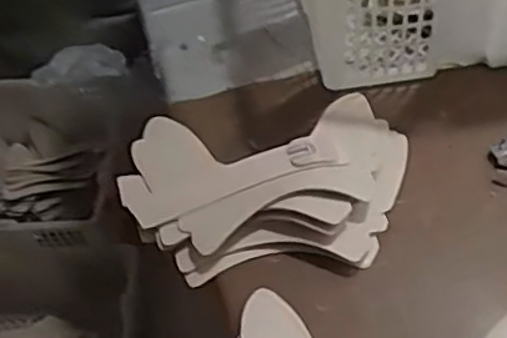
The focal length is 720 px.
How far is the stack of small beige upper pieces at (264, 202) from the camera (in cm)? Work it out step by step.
Endpoints: (120, 200), (406, 163)
Physical span ~ 24.0 cm
Span in the image = sqrt((406 - 120)**2 + (200 - 163)**2) = 288 px
Depth = focal length * physical span / span in the image = 720 * 24.0 / 288 = 60.0 cm
